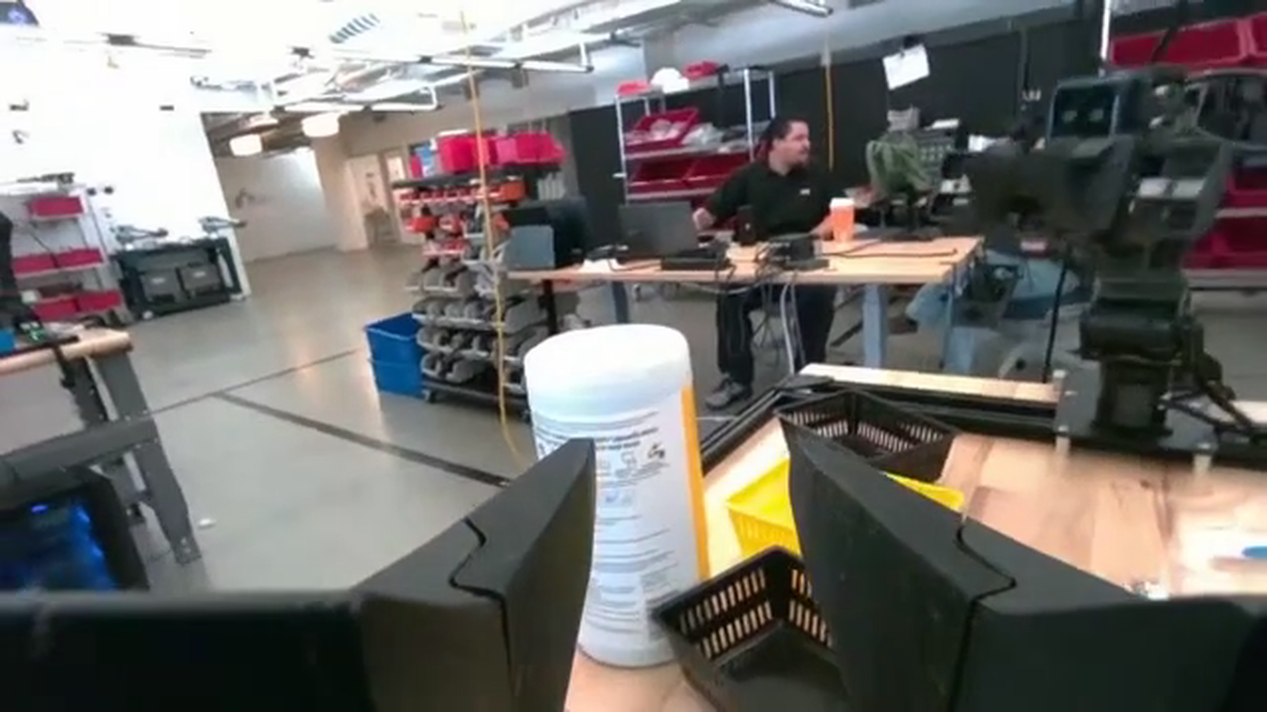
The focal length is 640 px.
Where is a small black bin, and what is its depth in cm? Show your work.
Position in the image: (846, 426)
Edges: (798, 403), (944, 459)
Span in pixels = sqrt((944 - 798)^2 + (459 - 403)^2) = 156 px
Real span: about 16.3 cm
Depth = focal length * real span / span in pixels = 640 * 16.3 / 156 = 66.9 cm
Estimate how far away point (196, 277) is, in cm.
553.1
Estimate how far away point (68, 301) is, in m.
4.933
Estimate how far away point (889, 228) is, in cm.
266.4
